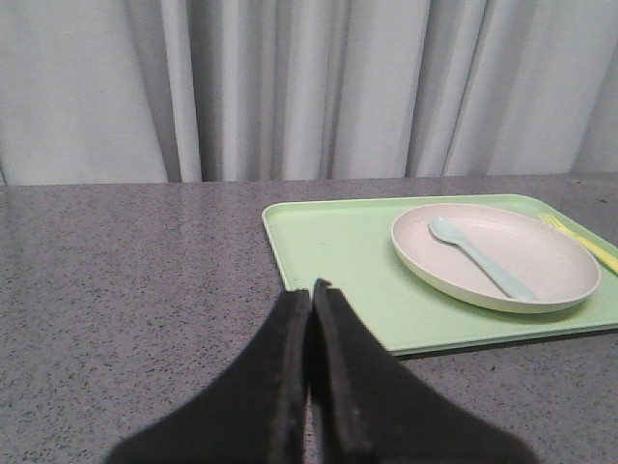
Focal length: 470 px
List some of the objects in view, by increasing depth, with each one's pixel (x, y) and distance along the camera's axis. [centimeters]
1. pale pink plate: [561, 272]; 48.6 cm
2. green tray: [347, 244]; 52.2 cm
3. yellow fork: [596, 251]; 52.8 cm
4. light blue spoon: [441, 228]; 54.1 cm
5. white curtain: [95, 91]; 57.8 cm

